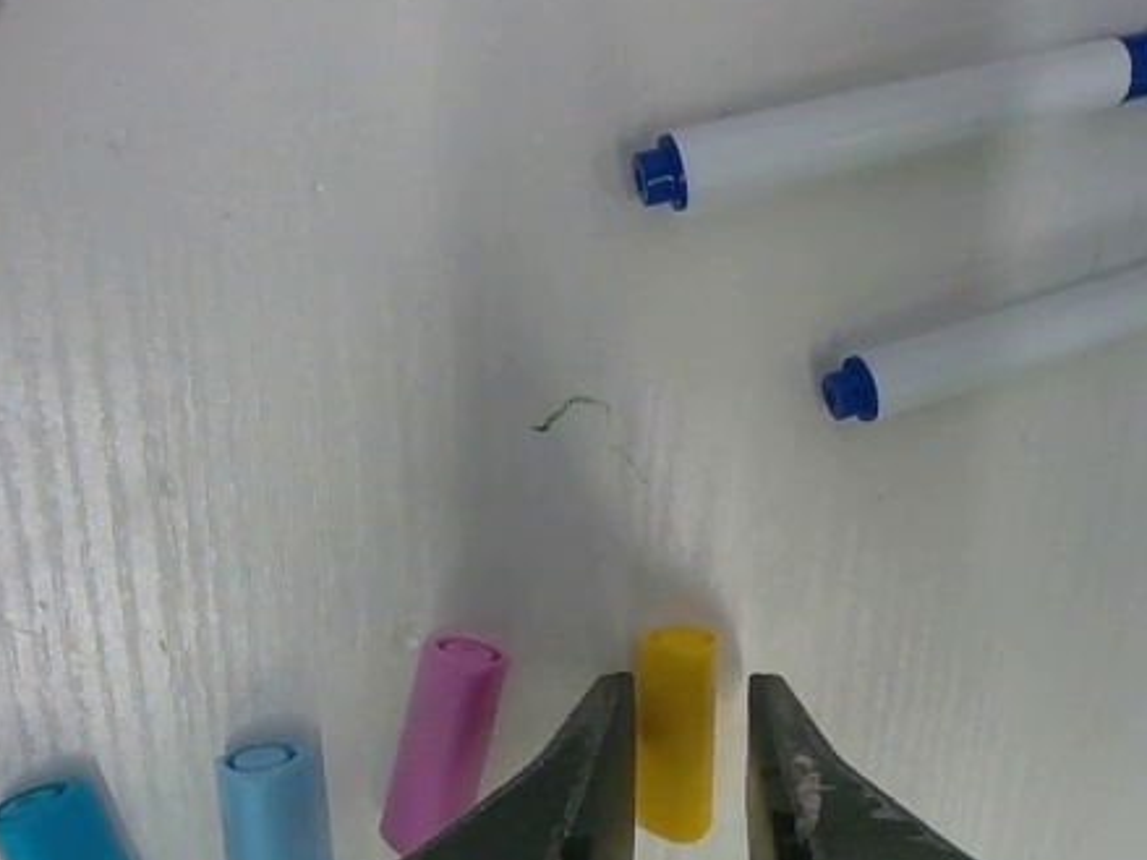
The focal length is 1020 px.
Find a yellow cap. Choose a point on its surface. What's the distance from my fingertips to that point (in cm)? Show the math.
Where the fingertips would meet: pixel (689, 697), depth ≈ 14.9 cm
Yellow cap: pixel (675, 657), depth ≈ 14.8 cm
Forward = object depth - fingertip depth = 14.8 - 14.9 = -0.1 cm
Right of the fingertips ≈ -0.2 cm
Down from the fingertips ≈ -0.6 cm
Total distance = sqrt(forward^2 + right^2 + down^2) = sqrt((-0.1)^2 + (-0.2)^2 + (-0.6)^2) = 0.6 cm
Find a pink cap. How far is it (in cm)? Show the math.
Location: (442, 738)
Edges: (400, 737), (483, 758)
Span in the image = sqrt((483 - 400)^2 + (758 - 737)^2) = 86 px
Actual span ≈ 1.2 cm
Depth = focal length * actual span / span in the image = 1020 * 1.2 / 86 = 14.2 cm
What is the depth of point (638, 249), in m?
0.139
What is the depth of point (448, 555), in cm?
14.2
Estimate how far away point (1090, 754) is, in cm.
18.1
